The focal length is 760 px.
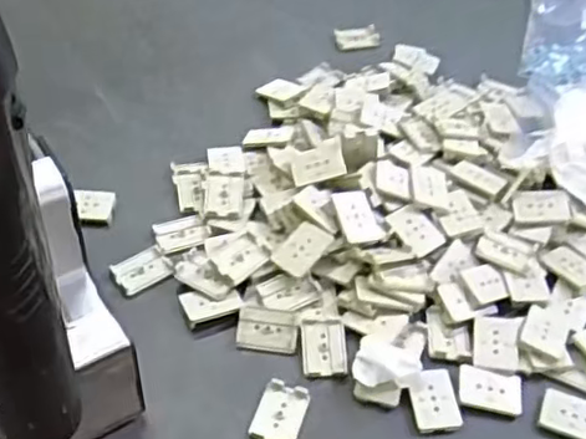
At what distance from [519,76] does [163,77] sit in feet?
0.978

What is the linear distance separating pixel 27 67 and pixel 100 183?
0.480 feet

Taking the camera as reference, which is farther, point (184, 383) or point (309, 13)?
point (309, 13)

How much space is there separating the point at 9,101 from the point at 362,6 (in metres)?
0.558

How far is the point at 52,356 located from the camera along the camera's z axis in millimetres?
276

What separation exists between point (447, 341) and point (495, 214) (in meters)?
0.106

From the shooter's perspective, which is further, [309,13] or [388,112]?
[309,13]

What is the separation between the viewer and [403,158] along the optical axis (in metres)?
0.571

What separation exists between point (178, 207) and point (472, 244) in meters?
0.207

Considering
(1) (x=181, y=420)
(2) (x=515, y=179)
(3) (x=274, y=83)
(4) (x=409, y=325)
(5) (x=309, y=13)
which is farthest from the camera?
(5) (x=309, y=13)

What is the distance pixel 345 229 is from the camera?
50.3 centimetres

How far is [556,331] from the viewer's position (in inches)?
19.08

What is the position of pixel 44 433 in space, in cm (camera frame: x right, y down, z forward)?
(-9.8, 8.5, 29.4)

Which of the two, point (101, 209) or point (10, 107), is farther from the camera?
point (101, 209)

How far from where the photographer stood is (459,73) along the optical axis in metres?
0.661

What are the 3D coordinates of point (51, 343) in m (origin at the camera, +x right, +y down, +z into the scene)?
(-0.088, 0.046, 0.273)

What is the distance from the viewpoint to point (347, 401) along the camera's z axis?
0.456 meters

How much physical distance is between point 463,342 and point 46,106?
364 mm

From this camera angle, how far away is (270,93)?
624 millimetres

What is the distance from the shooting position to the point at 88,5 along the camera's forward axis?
0.701 metres

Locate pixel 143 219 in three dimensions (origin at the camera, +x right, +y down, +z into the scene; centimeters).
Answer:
(-10.7, 0.0, 53.8)

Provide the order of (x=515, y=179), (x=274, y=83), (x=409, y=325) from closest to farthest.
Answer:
(x=409, y=325)
(x=515, y=179)
(x=274, y=83)

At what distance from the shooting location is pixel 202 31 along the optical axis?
0.691 meters
